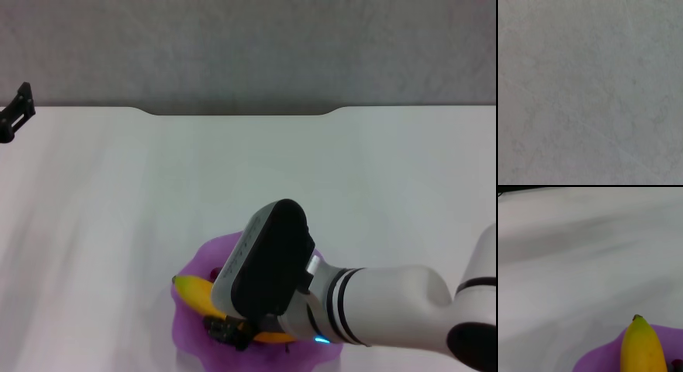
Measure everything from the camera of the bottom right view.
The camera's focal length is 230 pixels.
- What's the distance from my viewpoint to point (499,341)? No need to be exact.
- 28 centimeters
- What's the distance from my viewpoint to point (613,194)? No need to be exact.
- 52 centimeters
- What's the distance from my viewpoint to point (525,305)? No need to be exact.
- 31 centimeters
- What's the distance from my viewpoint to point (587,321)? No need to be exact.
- 30 centimeters
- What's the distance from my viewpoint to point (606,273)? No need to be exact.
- 36 centimeters
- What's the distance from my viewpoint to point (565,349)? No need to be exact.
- 28 centimeters
